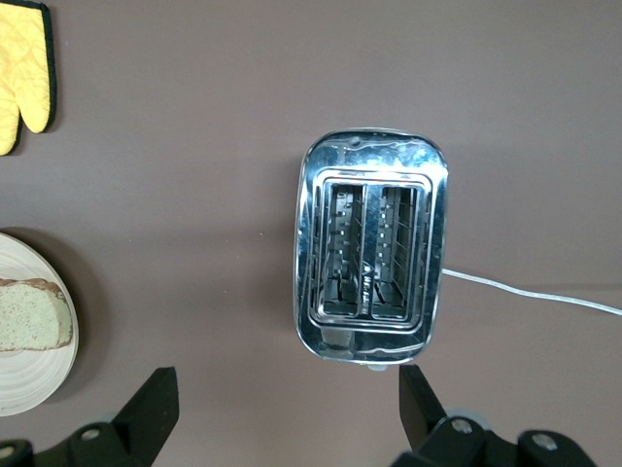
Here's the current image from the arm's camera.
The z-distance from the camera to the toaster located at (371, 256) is 15 inches.
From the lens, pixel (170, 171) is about 22 inches away.
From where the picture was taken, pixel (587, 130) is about 21 inches away.
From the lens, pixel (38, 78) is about 21 inches away.
